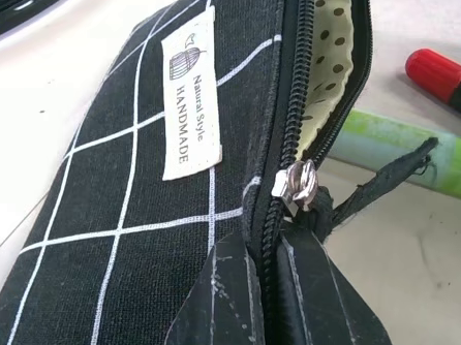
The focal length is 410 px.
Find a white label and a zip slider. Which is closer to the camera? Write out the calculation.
White label: at (193, 152), depth ≈ 13.4 cm
Zip slider: at (297, 183), depth ≈ 8.4 cm
Depths: 8.4 < 13.4
Closer: zip slider
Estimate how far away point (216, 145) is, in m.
0.126
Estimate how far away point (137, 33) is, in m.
0.210
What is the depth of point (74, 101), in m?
0.230
